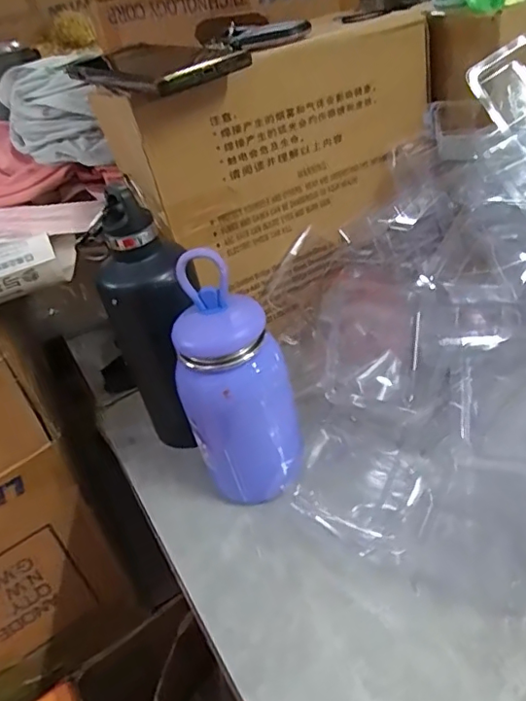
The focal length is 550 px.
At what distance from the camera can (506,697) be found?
0.982 feet

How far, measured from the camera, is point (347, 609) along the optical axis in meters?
0.352

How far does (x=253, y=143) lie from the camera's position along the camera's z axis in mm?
436

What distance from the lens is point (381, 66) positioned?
449mm

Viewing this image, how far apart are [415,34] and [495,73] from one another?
0.266 ft

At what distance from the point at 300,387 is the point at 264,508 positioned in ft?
0.344

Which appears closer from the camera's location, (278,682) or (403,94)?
(278,682)

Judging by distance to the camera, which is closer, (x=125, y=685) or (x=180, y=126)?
(x=180, y=126)

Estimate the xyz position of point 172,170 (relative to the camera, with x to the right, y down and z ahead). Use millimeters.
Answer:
(-70, -142, 420)

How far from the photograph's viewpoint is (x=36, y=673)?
67.1 cm

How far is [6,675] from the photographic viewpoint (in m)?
0.648

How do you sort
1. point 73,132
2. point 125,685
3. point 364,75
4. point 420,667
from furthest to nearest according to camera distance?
point 125,685 > point 73,132 > point 364,75 > point 420,667

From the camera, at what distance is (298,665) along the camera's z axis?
33.5 cm

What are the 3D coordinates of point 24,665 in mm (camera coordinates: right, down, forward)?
(-251, 332, 655)

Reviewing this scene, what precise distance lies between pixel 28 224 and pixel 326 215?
25.7 cm

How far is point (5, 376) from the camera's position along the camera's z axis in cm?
48.2

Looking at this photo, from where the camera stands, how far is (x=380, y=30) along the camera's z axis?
43.5 cm

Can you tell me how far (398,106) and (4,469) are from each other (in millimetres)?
481

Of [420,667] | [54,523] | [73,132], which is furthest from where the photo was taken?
[54,523]

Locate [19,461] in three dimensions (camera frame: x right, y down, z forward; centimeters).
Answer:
(-21.3, 9.5, 52.2)

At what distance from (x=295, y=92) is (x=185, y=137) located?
0.329ft

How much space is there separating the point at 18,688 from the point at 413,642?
20.55 inches

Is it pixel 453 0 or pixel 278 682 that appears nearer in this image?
pixel 278 682
